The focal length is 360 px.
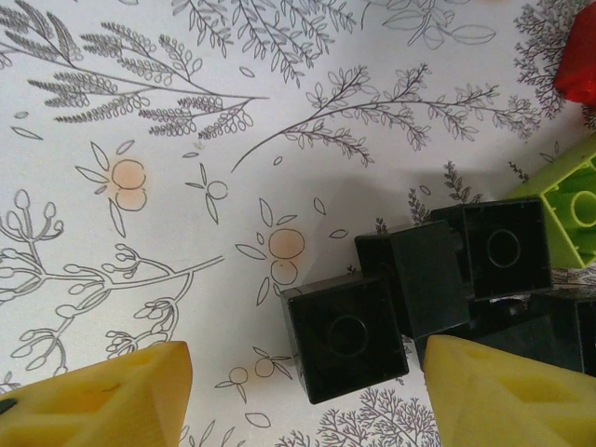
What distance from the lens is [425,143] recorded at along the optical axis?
0.465 ft

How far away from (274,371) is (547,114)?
6.04 inches

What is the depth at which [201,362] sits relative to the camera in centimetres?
12.1

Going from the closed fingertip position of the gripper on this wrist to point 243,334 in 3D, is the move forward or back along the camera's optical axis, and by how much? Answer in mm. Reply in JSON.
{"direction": "forward", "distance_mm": 30}

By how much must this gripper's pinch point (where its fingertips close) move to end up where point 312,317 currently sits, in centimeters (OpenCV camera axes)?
(0.2, -0.6, 1.5)

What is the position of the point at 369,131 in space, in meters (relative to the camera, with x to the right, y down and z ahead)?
(0.026, -0.035, 0.138)

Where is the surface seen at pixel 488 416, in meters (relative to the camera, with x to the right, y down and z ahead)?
(0.033, 0.034, 0.063)

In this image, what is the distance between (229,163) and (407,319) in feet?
0.254

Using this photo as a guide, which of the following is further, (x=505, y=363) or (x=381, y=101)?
(x=381, y=101)

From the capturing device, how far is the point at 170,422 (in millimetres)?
82

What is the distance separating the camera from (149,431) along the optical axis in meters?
0.071

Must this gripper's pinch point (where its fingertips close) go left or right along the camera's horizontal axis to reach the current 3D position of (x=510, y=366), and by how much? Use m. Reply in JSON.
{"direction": "right", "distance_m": 0.041}

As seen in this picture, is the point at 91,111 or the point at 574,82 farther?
the point at 574,82

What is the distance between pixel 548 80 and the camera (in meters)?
0.155

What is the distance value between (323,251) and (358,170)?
0.033 m

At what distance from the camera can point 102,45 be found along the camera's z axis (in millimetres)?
121

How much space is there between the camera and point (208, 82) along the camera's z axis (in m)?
0.127

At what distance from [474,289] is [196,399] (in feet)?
0.323

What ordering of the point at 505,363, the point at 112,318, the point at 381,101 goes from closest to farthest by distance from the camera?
1. the point at 505,363
2. the point at 112,318
3. the point at 381,101

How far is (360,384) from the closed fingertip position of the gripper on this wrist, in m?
0.025

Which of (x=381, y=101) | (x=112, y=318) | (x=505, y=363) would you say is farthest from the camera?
(x=381, y=101)

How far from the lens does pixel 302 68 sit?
134mm

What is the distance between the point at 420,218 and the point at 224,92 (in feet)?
0.282

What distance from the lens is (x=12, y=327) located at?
0.363 feet

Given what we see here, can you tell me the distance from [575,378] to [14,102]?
166 mm

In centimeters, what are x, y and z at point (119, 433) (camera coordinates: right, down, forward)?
(-3.1, 3.6, 6.1)
